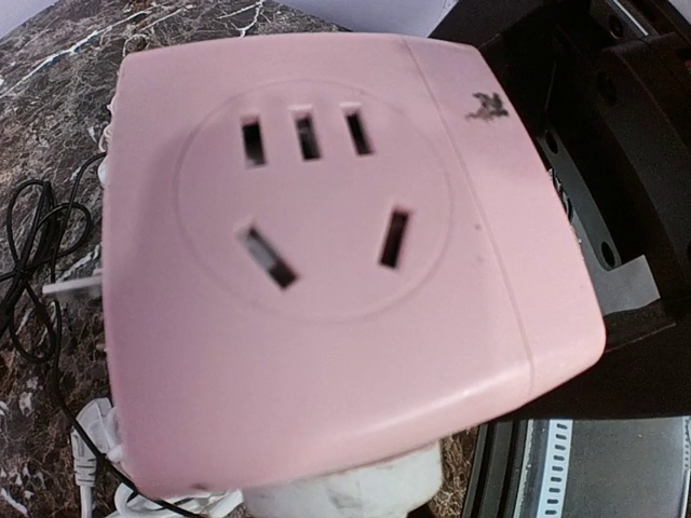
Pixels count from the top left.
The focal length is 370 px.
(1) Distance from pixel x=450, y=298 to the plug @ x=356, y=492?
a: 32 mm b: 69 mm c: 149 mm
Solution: a
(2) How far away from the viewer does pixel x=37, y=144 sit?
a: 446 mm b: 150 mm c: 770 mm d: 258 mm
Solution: d
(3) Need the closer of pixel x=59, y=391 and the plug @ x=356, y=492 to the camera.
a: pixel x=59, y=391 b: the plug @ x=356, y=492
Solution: b
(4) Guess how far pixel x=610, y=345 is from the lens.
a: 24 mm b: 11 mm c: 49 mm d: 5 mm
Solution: c
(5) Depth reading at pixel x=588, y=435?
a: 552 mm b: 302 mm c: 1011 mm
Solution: b
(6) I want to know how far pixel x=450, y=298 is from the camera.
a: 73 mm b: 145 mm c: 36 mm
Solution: c
